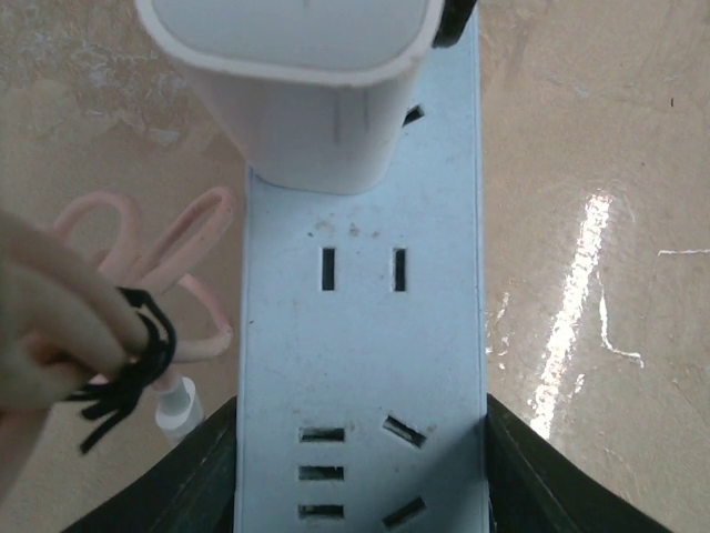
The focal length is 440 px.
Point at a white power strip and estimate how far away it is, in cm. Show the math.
Position in the image: (363, 383)
Edge pixels: (244, 274), (482, 274)
Apparent size = 482 - 244 = 238 px
Actual size ≈ 4.3 cm
Distance from the camera = focal length * actual size / apparent size = 440 * 4.3 / 238 = 7.9 cm
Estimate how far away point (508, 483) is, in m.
0.067
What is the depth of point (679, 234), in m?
0.178
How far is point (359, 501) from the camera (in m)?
0.075
